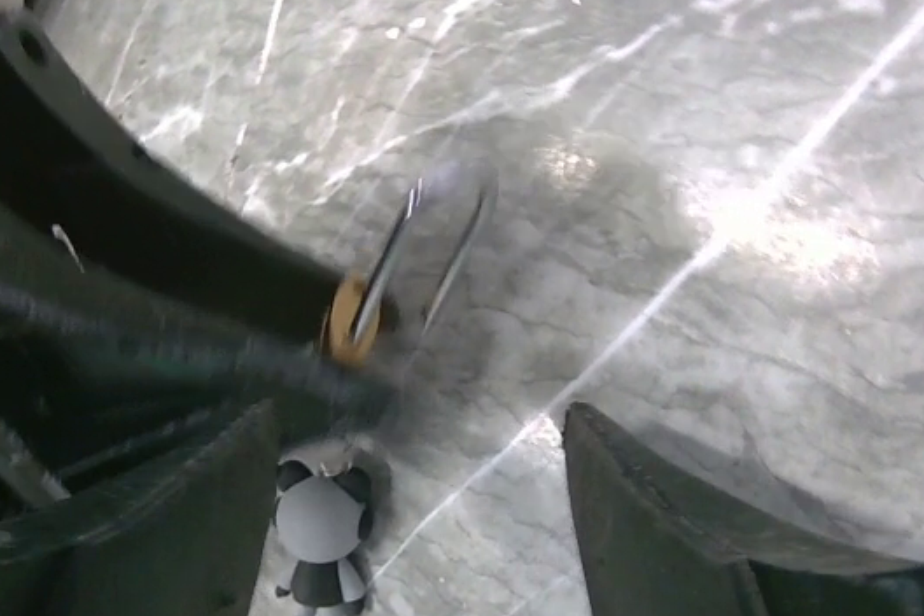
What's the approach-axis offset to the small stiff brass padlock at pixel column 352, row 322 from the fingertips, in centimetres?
3.2 cm.
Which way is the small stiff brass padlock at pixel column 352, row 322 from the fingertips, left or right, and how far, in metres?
0.018 m to the left.
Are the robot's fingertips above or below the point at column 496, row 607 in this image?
Above.
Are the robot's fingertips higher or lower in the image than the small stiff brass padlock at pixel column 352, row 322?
Lower.
